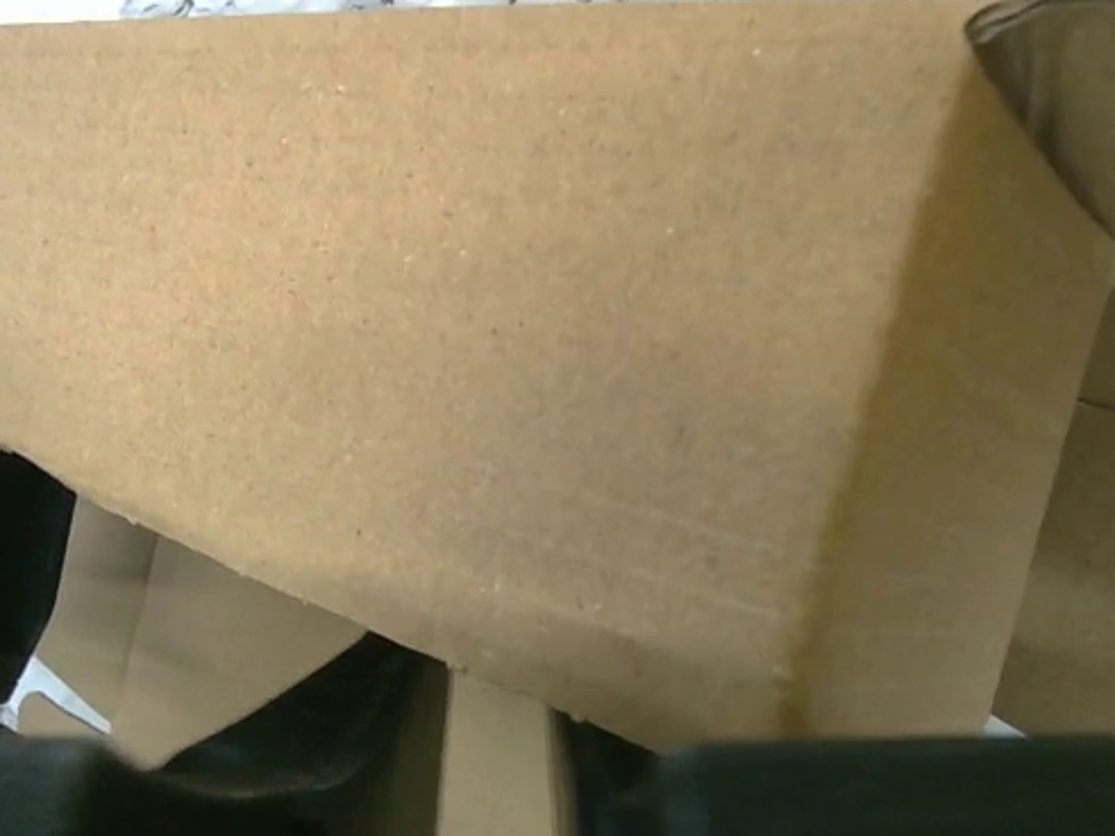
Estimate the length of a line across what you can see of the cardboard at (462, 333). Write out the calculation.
Real size ≈ 5.0 cm
Endpoints: (454, 12), (471, 668)
Size in the image = √((471 - 454)² + (668 - 12)²) = 656 px
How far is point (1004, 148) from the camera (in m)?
0.057
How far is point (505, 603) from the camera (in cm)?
6.5
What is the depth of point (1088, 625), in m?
0.124
